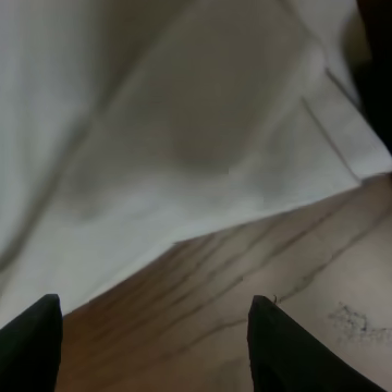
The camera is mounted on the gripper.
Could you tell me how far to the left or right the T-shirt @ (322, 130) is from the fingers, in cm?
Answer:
I'd say 5.6 centimeters right.
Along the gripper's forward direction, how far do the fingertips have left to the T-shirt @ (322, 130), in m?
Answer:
0.045 meters or so.
